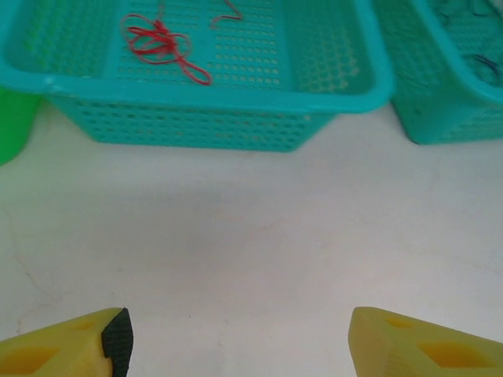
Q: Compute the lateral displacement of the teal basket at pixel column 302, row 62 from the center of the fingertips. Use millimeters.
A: right: 64
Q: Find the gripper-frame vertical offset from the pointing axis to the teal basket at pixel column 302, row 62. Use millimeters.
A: up: 54
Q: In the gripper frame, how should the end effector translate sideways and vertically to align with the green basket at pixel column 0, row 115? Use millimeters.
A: left: 172, then up: 25
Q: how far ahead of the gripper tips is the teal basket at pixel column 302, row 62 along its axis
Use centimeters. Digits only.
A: 28.8
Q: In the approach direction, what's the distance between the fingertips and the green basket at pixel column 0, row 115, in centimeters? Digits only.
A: 16.9
